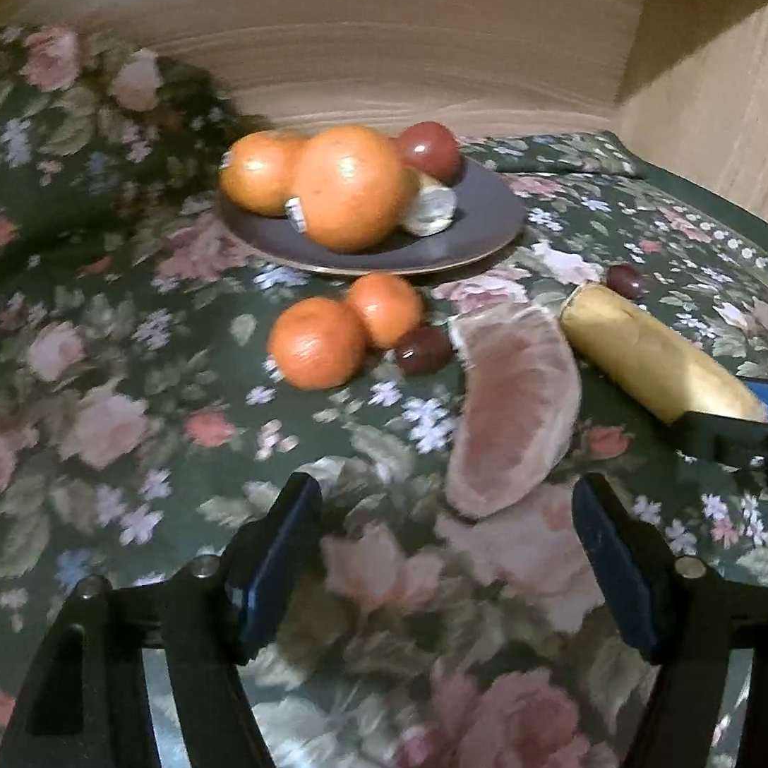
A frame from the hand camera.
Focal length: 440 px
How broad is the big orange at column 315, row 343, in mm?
36
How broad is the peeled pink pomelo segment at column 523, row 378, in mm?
42
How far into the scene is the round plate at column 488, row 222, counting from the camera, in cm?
25.9
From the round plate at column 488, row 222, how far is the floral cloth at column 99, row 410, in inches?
9.2
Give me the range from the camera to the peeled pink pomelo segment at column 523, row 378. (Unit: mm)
159
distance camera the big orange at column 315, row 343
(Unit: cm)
15.2
